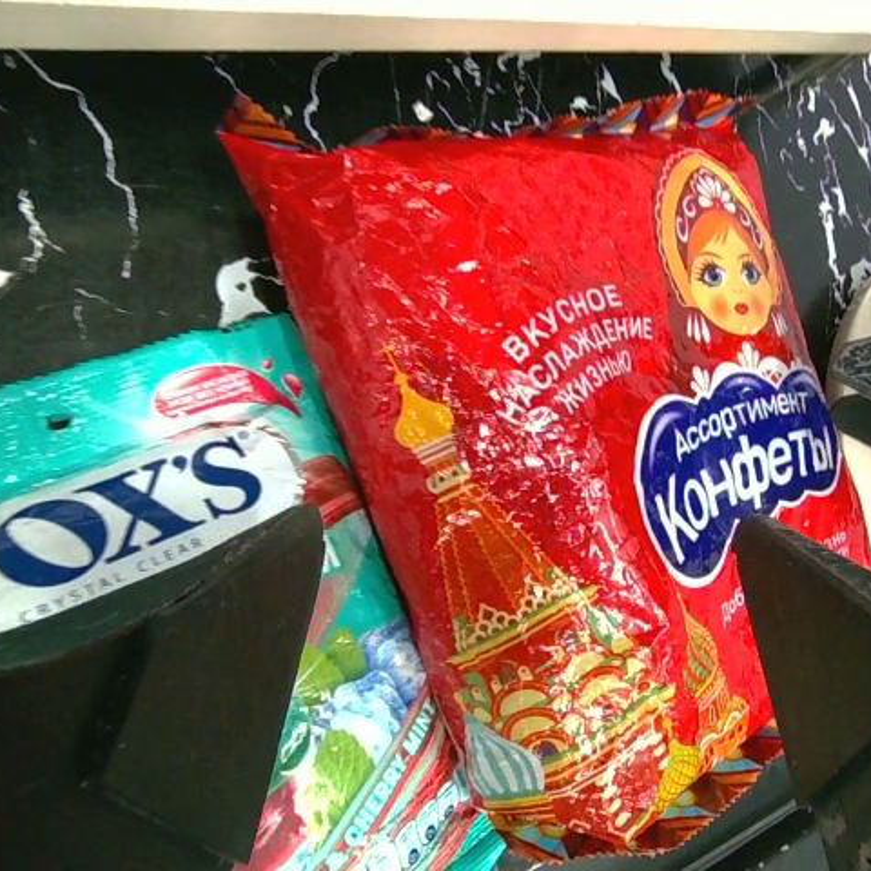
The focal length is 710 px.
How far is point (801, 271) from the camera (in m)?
0.343
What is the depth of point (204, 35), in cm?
14.7
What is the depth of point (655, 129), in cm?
26.9
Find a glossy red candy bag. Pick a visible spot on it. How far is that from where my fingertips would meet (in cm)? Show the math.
Where the fingertips would meet: pixel (532, 534), depth ~ 14.9 cm
Glossy red candy bag: pixel (548, 322), depth ~ 19.6 cm
Ahead = object depth - fingertip depth = 19.6 - 14.9 = 4.7 cm
Right of the fingertips ~ 0.4 cm
Down from the fingertips ~ -5.2 cm
Total distance = sqrt(ahead**2 + right**2 + down**2) = sqrt(4.7**2 + 0.4**2 + (-5.2)**2) = 7.0 cm
